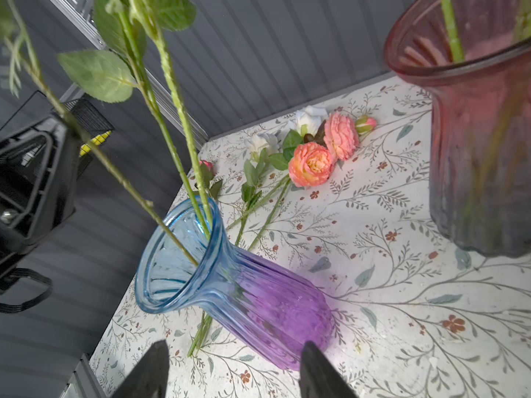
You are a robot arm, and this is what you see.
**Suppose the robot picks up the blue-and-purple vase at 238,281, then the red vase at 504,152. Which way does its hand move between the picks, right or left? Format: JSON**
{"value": "right"}

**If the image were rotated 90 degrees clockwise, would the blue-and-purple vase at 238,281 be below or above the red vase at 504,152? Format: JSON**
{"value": "above"}

